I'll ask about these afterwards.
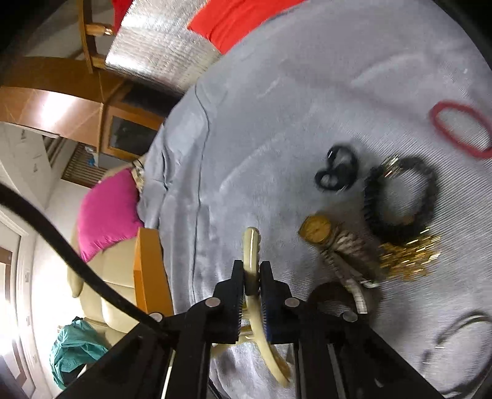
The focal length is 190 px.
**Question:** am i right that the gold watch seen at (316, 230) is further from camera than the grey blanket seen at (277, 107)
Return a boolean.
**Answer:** False

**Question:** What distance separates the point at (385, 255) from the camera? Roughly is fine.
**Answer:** ~9 cm

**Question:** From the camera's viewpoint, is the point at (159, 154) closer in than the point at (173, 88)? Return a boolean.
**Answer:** True

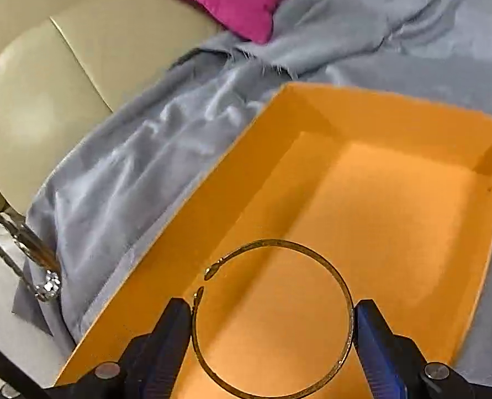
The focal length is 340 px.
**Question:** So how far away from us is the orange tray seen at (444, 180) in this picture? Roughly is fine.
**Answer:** ~25 cm

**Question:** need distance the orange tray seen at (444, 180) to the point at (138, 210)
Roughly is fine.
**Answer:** ~30 cm

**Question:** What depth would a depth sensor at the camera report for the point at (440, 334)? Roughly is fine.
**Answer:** ~17 cm

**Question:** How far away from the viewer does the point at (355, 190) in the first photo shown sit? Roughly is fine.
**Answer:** ~12 cm

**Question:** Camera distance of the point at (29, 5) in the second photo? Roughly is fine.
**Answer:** ~46 cm

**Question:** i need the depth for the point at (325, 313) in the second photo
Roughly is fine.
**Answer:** ~21 cm

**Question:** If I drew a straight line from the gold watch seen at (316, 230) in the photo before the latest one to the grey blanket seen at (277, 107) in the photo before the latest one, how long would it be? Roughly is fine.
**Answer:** ~17 cm

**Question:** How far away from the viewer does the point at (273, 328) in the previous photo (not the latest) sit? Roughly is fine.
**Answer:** ~7 cm

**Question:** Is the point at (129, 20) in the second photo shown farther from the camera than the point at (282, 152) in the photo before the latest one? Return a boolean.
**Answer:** True

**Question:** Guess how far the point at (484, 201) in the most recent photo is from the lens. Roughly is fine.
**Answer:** ~22 cm

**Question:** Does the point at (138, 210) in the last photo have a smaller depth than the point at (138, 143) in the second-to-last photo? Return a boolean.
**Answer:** True

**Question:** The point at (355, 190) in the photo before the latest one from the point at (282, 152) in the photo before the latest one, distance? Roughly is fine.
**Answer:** ~10 cm

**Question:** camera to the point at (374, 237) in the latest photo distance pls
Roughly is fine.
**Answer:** ~24 cm

